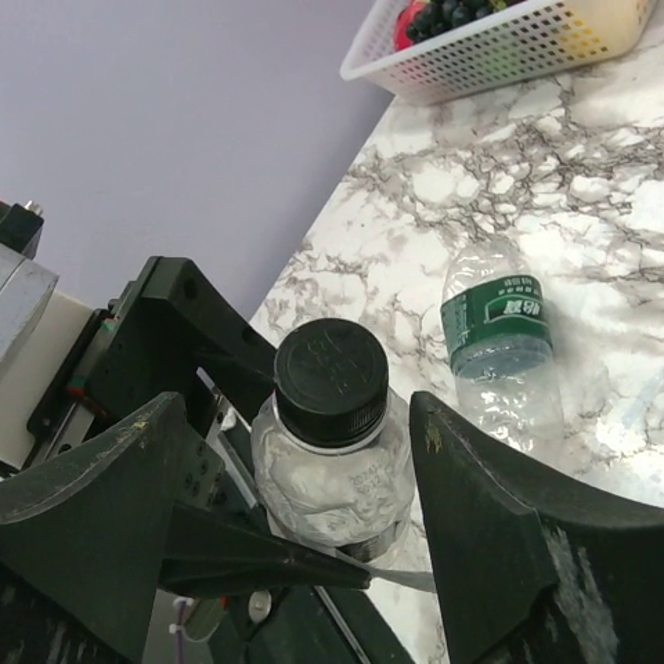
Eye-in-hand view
Is the black cap at pixel (x=331, y=365) small enough across to fit a 10 mm opening?

No

checking depth order, the black cap at pixel (x=331, y=365) or the dark label at pixel (x=500, y=307) nearer the camera?

The black cap

